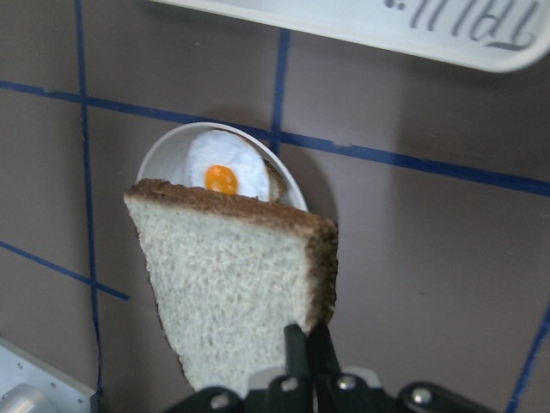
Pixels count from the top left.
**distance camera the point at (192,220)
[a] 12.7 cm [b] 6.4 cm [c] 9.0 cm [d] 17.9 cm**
[d] 17.9 cm

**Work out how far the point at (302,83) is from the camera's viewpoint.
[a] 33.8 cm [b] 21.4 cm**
[a] 33.8 cm

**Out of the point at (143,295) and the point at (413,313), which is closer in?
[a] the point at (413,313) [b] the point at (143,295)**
[a] the point at (413,313)

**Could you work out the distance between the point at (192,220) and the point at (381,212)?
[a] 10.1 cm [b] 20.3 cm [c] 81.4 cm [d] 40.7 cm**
[b] 20.3 cm

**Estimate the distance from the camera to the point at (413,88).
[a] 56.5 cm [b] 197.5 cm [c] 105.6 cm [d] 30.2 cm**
[d] 30.2 cm

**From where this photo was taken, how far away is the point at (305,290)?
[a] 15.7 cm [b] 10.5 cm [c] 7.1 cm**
[a] 15.7 cm

